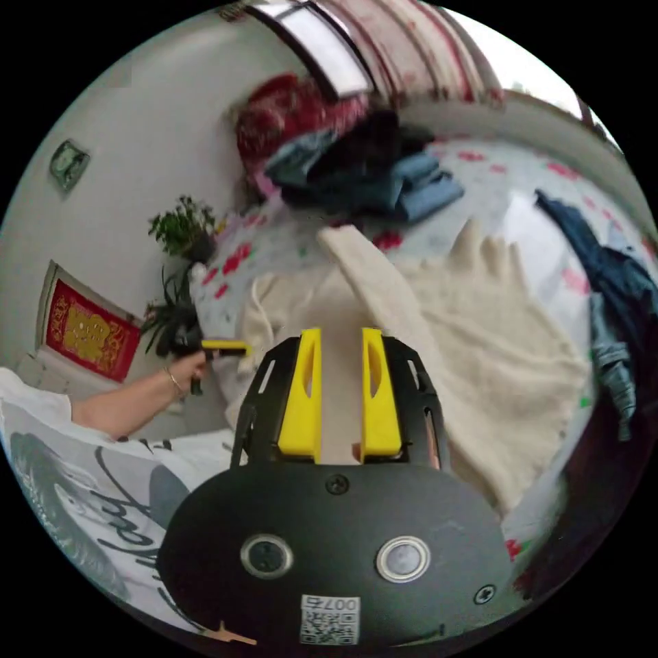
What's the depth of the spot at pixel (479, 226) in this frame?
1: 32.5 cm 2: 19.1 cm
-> 1
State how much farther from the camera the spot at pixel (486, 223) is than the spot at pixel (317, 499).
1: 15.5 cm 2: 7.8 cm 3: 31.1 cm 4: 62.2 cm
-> 3
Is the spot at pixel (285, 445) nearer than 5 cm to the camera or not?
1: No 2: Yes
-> 1
